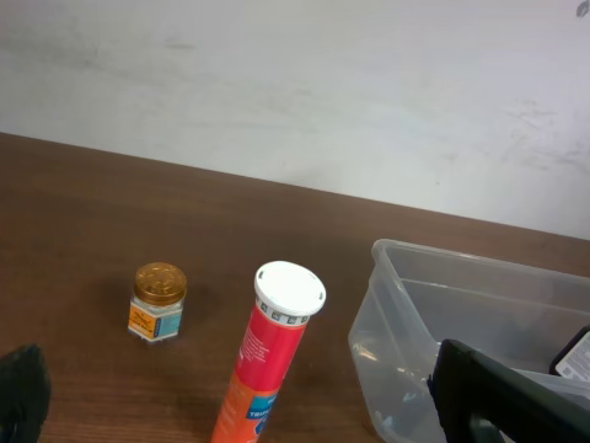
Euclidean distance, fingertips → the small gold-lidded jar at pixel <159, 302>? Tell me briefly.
The small gold-lidded jar at pixel <159, 302> is 20.8 centimetres away.
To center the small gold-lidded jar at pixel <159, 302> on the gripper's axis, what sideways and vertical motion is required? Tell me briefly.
Move 6.2 centimetres left and 10.9 centimetres down.
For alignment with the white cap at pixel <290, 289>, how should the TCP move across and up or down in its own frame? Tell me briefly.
Shift 2.2 centimetres right and 3.4 centimetres down.
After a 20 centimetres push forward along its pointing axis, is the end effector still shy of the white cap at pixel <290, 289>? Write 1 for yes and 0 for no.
0
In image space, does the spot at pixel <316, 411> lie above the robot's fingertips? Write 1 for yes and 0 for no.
0.
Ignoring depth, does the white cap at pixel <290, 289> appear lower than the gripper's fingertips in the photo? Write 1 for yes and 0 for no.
0.
